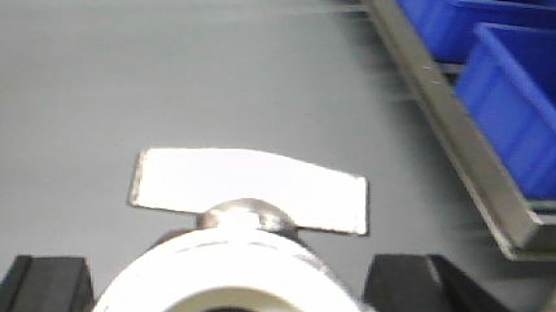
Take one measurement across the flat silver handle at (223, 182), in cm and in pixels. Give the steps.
True span: about 9.4 cm
Opposite edges: (135, 171), (367, 201)
Span in pixels = sqrt((367 - 135)^2 + (201 - 171)^2) = 234 px
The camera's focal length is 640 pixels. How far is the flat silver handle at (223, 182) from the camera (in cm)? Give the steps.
Depth = focal length * true span / span in pixels = 640 * 9.4 / 234 = 25.7 cm
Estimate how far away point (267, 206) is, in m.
0.220
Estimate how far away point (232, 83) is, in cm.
198.7
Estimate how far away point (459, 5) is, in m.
1.467
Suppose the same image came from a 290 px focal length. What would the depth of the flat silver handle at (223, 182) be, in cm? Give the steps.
Depth = focal length * true span / span in pixels = 290 * 9.4 / 234 = 11.6 cm
